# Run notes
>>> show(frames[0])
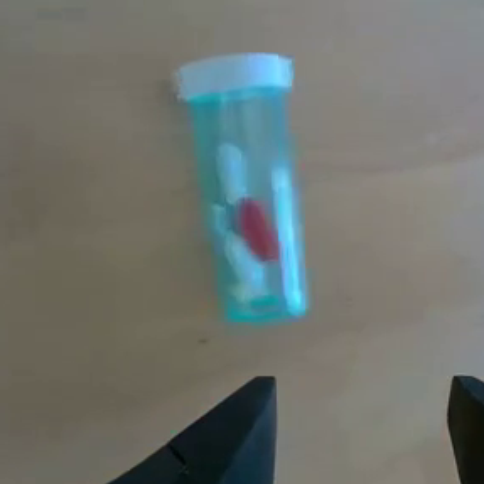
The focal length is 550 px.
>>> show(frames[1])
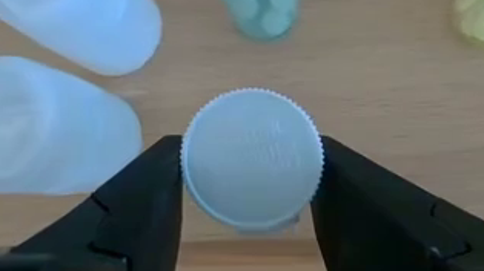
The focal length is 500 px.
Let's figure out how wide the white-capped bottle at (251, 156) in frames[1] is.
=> 2.7 centimetres.
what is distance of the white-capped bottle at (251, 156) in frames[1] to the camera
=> 9.4 centimetres.
